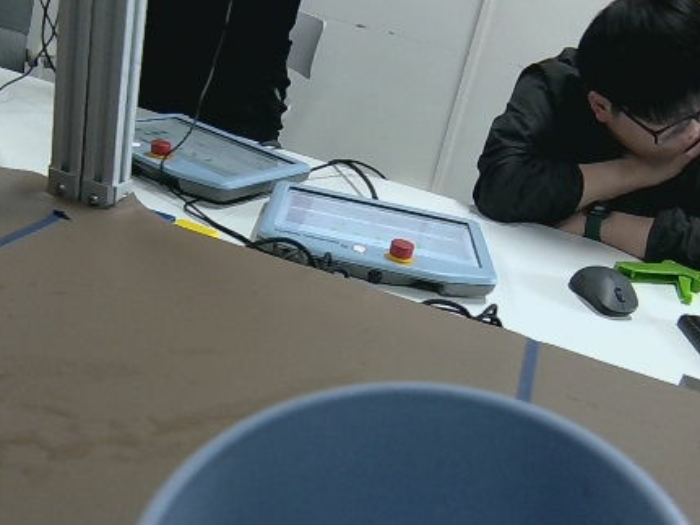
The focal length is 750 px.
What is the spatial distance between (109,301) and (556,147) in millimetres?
926

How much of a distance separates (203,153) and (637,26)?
2.136 feet

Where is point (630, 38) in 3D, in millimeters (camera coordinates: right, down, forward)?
(405, -323, 1116)

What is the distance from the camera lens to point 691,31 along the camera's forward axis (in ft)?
3.601

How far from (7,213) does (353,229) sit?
0.449 m

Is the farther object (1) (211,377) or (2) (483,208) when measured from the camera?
(2) (483,208)

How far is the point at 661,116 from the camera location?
1140 mm

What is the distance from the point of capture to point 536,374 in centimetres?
55.8

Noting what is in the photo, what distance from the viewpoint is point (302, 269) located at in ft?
2.104

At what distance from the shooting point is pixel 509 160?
4.018 ft

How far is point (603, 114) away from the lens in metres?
1.206

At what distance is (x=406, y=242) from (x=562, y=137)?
49.8 cm

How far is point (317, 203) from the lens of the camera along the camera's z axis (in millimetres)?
1019

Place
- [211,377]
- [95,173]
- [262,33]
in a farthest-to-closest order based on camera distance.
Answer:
[262,33]
[95,173]
[211,377]

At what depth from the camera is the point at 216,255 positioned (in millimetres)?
623

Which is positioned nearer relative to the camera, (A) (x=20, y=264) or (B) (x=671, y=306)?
(A) (x=20, y=264)

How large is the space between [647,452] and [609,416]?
39mm

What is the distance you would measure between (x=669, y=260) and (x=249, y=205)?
25.49 inches

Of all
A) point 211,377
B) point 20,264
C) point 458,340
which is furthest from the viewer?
point 458,340

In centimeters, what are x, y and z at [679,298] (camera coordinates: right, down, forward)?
(46.9, 5.1, 108.2)

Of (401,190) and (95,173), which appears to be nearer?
(95,173)

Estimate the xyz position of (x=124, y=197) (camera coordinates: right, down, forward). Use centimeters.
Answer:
(-19.7, -5.7, 65.3)

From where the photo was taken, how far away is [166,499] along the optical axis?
190 millimetres
